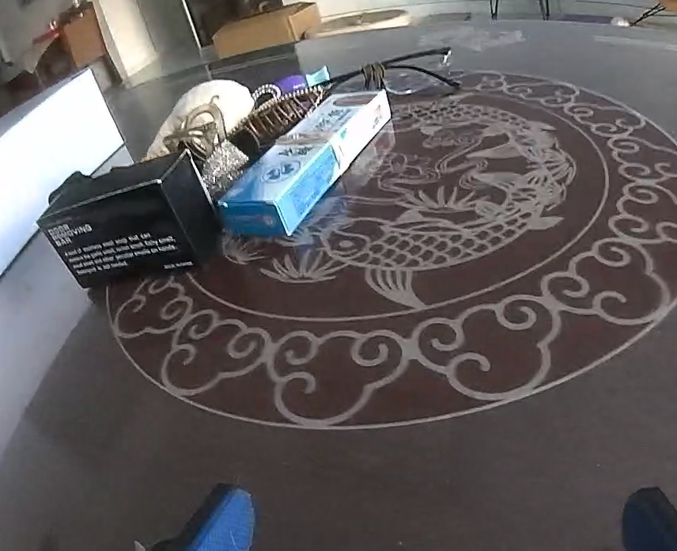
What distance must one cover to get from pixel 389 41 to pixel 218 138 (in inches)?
11.23

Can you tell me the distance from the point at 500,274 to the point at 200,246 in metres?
0.151

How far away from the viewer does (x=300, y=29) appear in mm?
2691

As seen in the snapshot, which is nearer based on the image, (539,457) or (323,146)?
(539,457)

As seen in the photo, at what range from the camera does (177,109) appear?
12.06 inches

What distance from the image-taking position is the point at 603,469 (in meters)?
0.120

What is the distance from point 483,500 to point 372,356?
0.226 ft

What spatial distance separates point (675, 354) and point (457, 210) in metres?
0.123

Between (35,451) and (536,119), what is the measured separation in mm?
342

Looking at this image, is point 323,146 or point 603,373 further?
point 323,146

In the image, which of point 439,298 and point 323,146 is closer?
point 439,298

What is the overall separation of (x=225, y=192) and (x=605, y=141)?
8.51 inches

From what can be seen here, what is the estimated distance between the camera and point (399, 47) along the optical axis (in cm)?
46.3

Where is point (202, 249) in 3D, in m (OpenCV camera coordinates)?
(-0.072, -0.015, 0.253)

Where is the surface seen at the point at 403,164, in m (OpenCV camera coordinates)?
(0.036, -0.064, 0.275)

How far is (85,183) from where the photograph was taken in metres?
0.262

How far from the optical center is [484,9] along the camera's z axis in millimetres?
2429

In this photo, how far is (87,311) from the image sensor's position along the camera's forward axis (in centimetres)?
26.6

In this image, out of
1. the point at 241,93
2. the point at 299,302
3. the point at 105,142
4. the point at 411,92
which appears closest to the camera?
the point at 299,302

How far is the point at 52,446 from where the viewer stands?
0.196 meters

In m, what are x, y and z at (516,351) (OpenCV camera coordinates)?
(0.062, 0.026, 0.161)

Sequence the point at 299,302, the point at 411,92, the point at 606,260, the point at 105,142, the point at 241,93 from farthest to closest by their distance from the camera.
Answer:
1. the point at 105,142
2. the point at 411,92
3. the point at 241,93
4. the point at 299,302
5. the point at 606,260

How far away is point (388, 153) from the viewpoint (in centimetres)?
28.9
